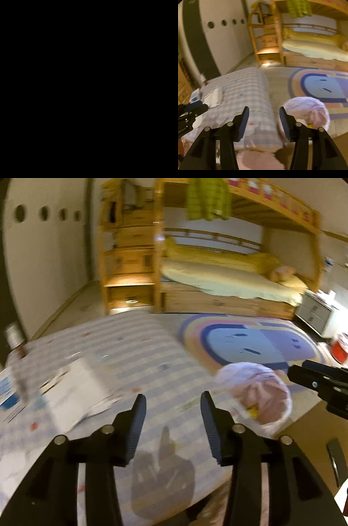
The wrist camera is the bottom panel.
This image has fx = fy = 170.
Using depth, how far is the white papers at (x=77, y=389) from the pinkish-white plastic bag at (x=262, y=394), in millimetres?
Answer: 576 millimetres.
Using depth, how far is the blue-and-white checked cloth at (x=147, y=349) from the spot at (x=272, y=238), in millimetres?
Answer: 3034 millimetres.
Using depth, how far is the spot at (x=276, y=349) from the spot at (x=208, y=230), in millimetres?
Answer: 2151 millimetres.
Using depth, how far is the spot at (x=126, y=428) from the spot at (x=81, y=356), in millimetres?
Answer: 289 millimetres.
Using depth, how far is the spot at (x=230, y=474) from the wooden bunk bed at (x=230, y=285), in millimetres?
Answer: 1371 millimetres.
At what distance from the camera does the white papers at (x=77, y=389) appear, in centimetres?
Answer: 22.4 centimetres.
